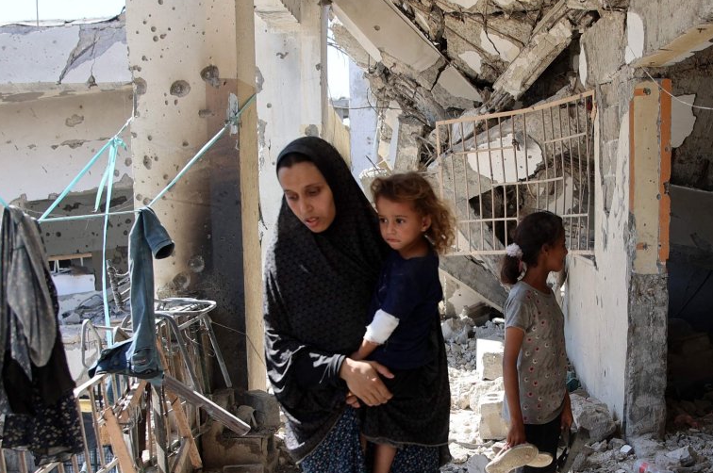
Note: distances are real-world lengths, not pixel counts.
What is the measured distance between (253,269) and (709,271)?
3.95m

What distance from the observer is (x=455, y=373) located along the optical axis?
8.31 metres

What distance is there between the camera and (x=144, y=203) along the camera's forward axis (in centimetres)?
532

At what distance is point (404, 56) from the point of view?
31.6 feet

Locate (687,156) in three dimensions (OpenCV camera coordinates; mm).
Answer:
(2504, -615, 6799)

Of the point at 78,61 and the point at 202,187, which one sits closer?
the point at 202,187

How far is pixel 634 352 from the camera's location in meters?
5.22

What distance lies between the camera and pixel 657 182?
5.13 metres

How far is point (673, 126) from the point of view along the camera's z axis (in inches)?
255

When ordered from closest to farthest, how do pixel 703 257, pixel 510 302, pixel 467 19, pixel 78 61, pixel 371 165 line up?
1. pixel 510 302
2. pixel 703 257
3. pixel 467 19
4. pixel 78 61
5. pixel 371 165

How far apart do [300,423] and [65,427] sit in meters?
0.68

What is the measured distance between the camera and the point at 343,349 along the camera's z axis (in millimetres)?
2465

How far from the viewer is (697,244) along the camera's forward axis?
7093mm

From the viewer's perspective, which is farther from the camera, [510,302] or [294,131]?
[294,131]

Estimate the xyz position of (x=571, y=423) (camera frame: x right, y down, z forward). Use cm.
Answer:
(86, 75, 356)

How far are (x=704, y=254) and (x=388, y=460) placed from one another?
5411 millimetres

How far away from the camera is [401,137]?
11.3 meters

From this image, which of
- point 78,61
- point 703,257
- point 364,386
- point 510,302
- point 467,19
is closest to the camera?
point 364,386

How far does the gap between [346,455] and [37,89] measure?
9304 mm

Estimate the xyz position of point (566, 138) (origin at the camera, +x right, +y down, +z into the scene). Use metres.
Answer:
(1.50, -0.70, 6.52)

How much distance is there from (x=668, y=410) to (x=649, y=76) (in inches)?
84.6

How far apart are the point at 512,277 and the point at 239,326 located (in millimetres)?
2272
